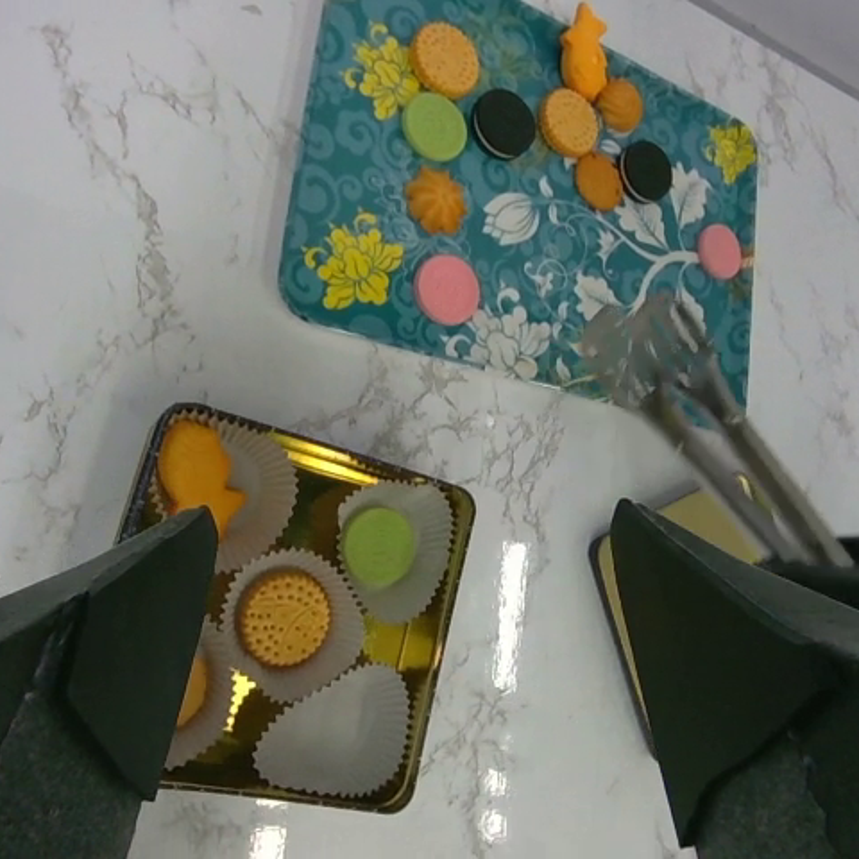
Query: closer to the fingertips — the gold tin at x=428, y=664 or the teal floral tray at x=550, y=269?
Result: the gold tin
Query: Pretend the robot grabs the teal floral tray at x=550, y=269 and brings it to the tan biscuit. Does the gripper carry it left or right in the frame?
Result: left
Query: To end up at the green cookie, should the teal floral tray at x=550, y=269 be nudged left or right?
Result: left
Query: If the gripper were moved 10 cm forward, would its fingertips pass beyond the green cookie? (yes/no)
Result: no
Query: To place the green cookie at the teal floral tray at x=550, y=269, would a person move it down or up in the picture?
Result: up
